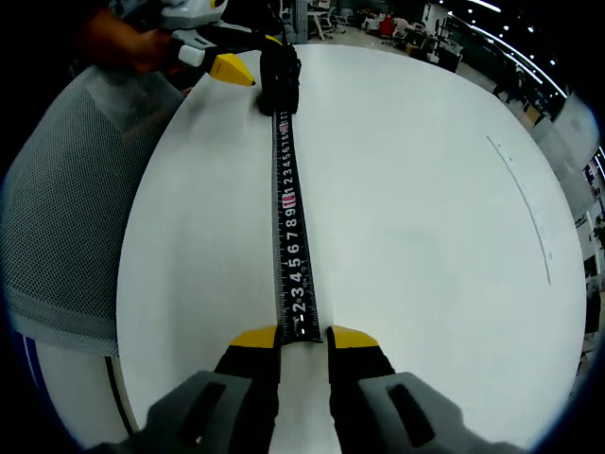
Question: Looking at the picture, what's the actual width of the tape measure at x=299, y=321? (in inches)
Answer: The span of the tape measure at x=299, y=321 from edge to edge is 0.9 inches.

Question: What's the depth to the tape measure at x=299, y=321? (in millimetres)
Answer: The tape measure at x=299, y=321 sits 118 millimetres from the camera.

